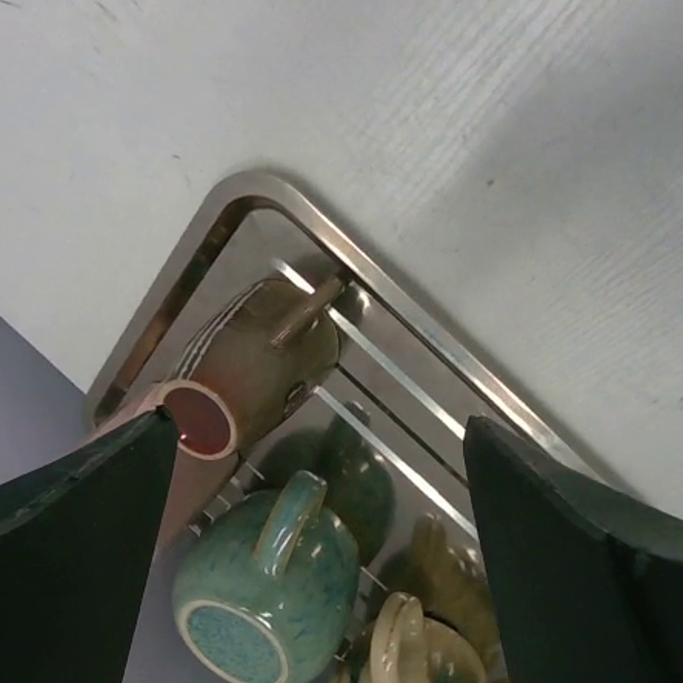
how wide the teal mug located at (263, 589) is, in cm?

around 11.3 cm

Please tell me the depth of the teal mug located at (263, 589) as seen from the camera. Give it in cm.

around 31.6 cm

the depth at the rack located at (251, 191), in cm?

around 28.7 cm

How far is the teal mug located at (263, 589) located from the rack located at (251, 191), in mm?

around 203 mm

